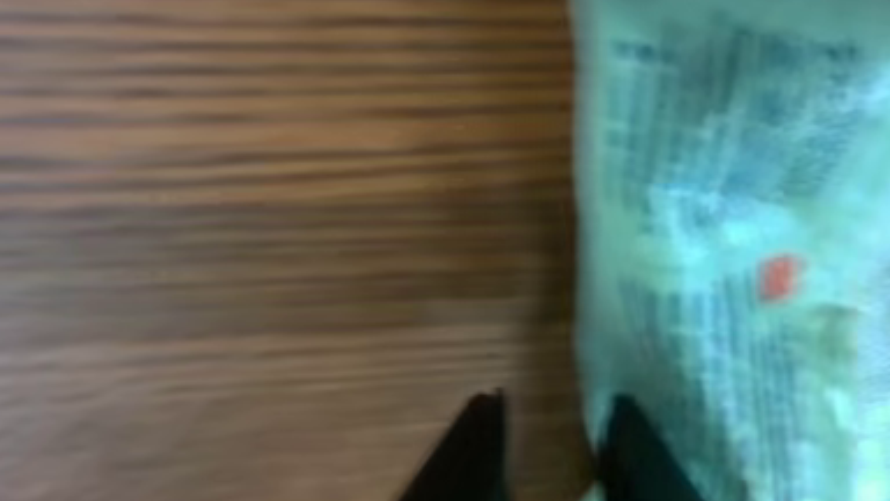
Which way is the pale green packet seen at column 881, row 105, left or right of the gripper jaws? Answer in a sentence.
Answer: For alignment with the pale green packet seen at column 881, row 105, the direction of travel is right.
